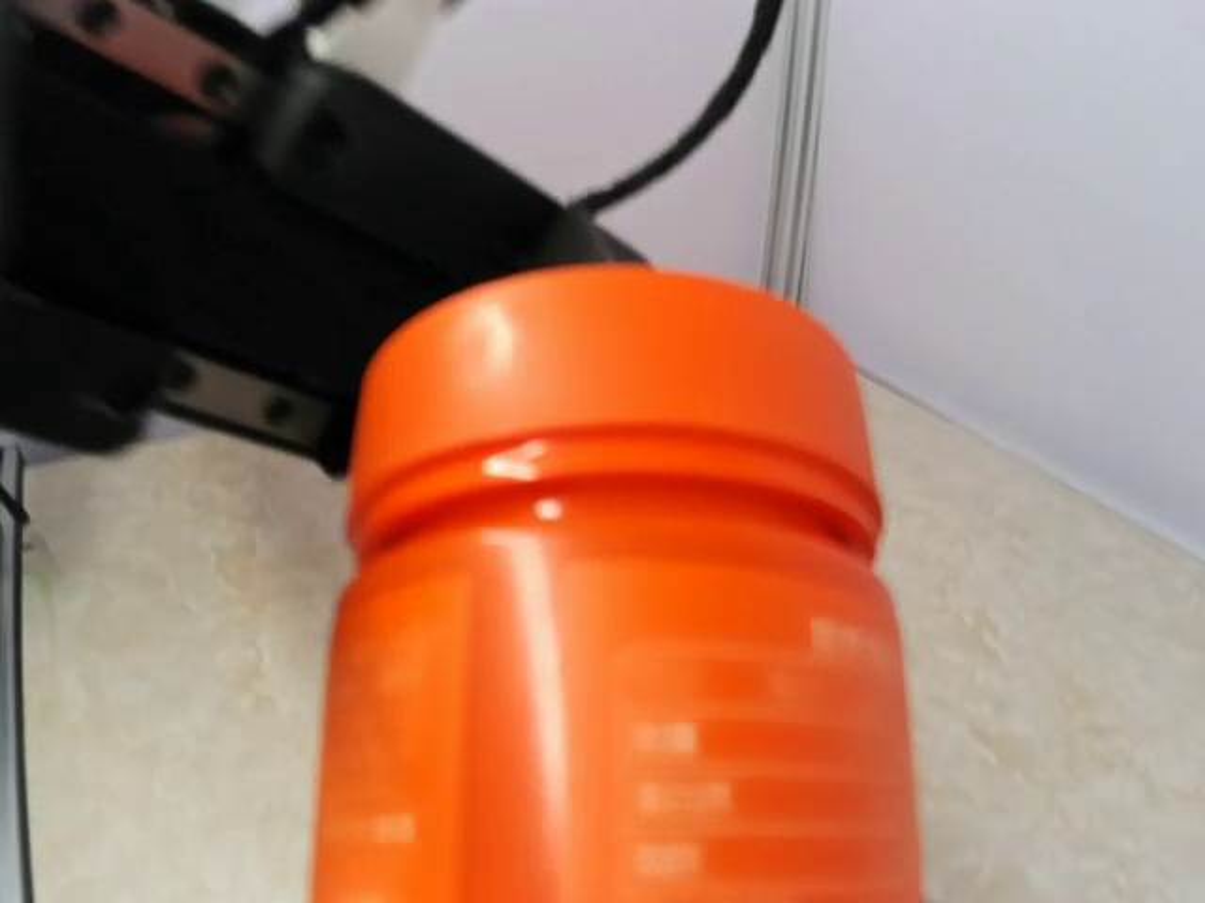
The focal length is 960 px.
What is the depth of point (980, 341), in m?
0.80
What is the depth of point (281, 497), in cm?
63.2
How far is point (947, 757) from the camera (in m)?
0.44
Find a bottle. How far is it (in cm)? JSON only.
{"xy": [622, 602], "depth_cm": 6.2}
